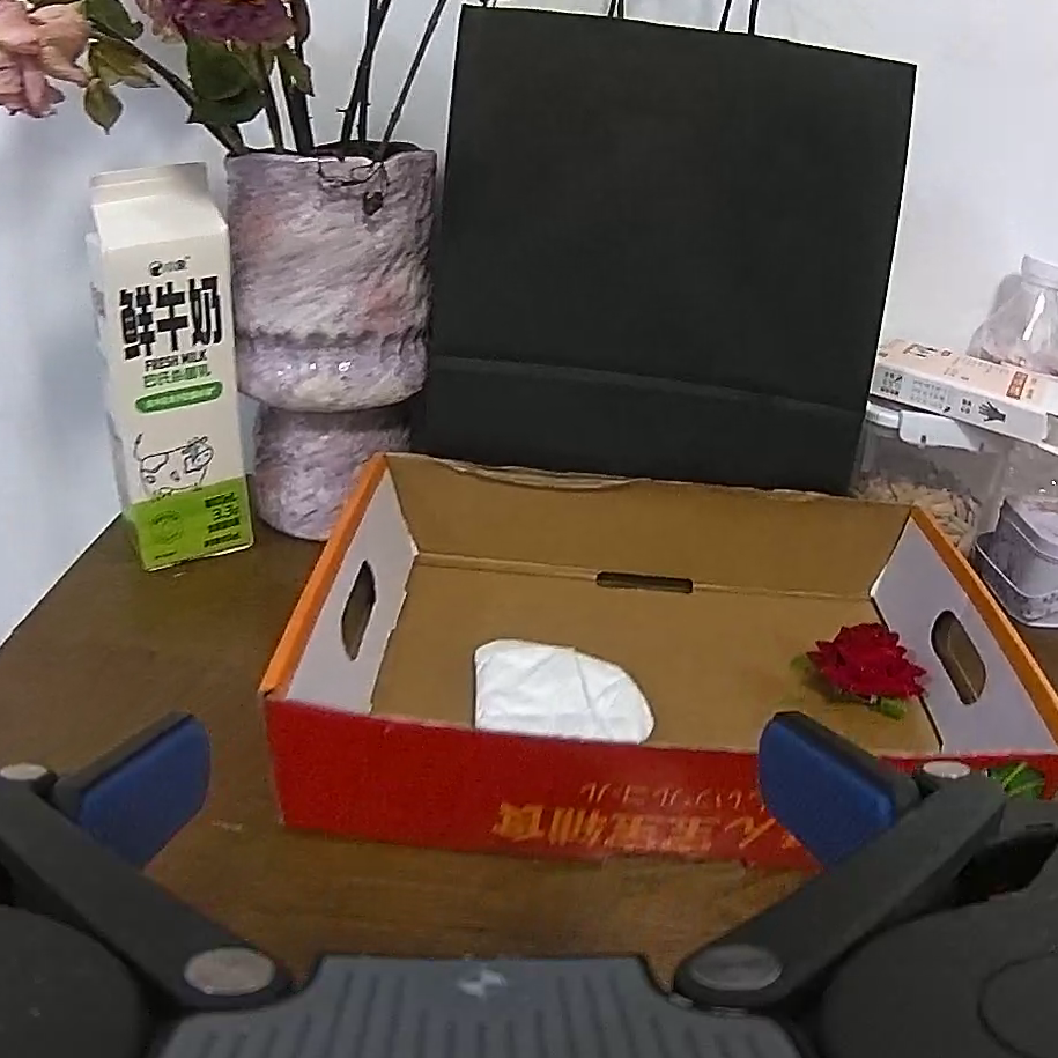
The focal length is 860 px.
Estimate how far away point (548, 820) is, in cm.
30.5
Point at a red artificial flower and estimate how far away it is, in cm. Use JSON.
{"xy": [860, 664], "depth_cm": 39.8}
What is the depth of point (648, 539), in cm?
49.6
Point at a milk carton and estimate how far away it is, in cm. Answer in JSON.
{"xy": [167, 367], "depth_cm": 44.6}
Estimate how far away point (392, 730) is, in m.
0.288
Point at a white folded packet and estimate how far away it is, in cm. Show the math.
Location: (563, 686)
Edge pixels: (473, 683), (647, 699)
Size in pixels = sqrt((647 - 473)^2 + (699 - 683)^2) = 175 px
Real size ≈ 8.2 cm
Distance from the camera = focal length * real size / size in pixels = 860 * 8.2 / 175 = 40.3 cm
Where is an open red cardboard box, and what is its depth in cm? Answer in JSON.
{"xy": [607, 807], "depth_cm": 29.8}
